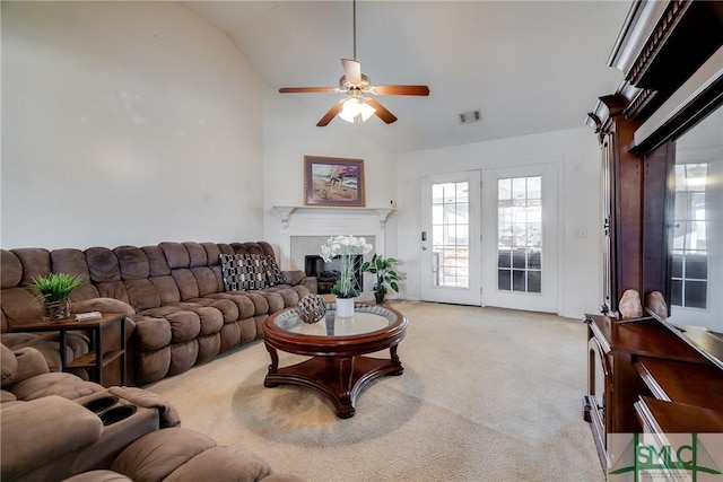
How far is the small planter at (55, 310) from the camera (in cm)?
188.2
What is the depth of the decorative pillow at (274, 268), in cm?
399.2
